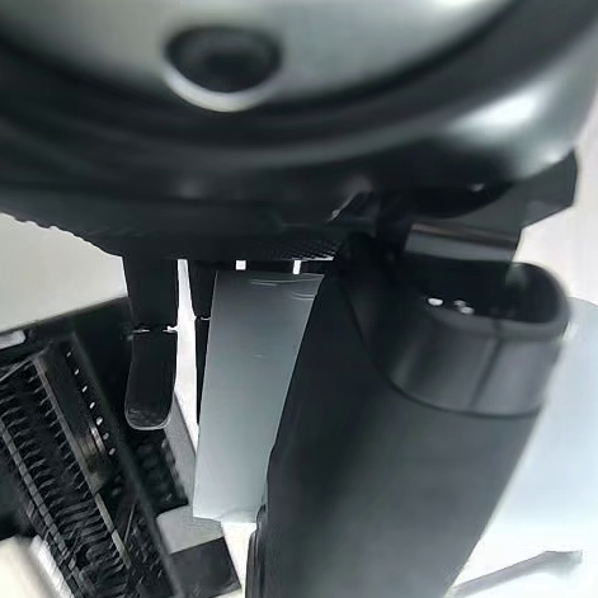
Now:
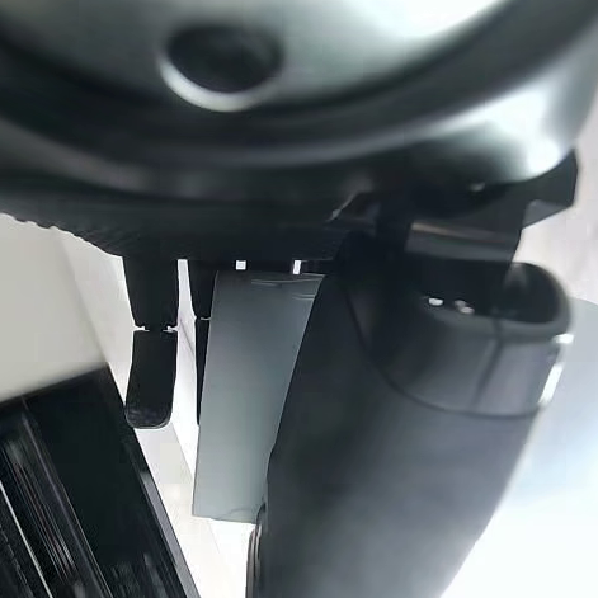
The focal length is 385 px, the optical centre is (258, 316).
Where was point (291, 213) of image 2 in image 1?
on the gripper
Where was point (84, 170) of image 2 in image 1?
on the gripper
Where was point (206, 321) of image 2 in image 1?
on the gripper
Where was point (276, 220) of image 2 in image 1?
on the gripper
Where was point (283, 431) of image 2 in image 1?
on the gripper
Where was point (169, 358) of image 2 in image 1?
on the gripper
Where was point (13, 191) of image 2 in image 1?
on the gripper
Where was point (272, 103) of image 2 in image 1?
on the gripper
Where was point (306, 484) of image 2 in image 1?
on the gripper
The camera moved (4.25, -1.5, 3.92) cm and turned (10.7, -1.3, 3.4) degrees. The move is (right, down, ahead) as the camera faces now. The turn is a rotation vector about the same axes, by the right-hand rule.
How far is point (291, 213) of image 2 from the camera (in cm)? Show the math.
In image 1: it moves with the camera, so can't triangulate
Depth ~ 6.1 cm
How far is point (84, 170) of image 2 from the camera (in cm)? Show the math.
In image 1: it moves with the camera, so can't triangulate
Depth ~ 5.2 cm
